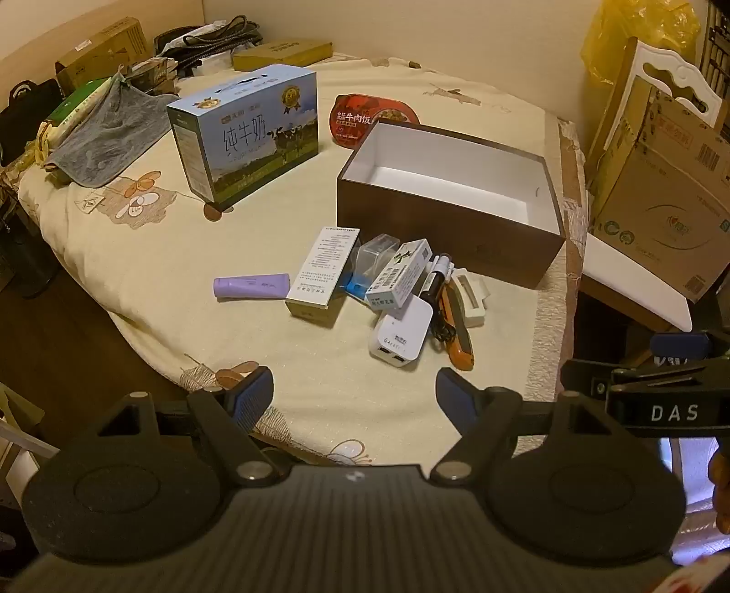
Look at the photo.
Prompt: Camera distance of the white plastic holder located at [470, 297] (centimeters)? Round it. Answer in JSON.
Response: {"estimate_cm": 46}

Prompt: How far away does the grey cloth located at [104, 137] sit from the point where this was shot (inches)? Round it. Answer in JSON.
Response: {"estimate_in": 29}

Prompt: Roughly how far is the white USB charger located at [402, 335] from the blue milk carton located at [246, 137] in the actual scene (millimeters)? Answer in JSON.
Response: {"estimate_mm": 434}

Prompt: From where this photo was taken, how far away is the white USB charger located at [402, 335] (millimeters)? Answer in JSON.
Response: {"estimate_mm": 404}

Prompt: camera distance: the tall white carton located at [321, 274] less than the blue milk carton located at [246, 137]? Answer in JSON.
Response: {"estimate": true}

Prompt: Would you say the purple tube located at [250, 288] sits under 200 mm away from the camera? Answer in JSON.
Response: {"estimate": false}

